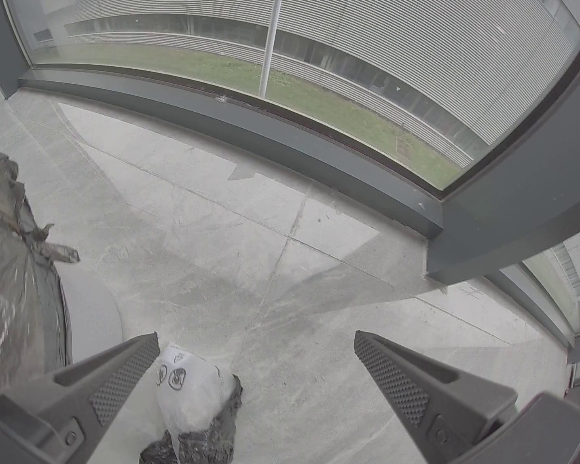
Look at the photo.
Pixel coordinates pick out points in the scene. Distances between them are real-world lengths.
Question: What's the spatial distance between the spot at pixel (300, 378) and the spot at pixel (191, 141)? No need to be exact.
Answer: 423mm

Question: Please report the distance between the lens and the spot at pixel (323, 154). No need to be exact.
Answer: 346mm

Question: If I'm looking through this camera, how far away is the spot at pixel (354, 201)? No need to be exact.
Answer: 381mm

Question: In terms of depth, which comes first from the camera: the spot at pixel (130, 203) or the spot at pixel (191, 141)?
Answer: The spot at pixel (130, 203)

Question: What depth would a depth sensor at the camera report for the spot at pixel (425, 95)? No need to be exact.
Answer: 271mm

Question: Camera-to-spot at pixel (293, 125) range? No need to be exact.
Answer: 359mm

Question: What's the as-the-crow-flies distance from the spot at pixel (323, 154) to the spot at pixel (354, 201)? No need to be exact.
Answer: 102mm

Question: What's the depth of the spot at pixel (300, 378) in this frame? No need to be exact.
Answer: 243mm

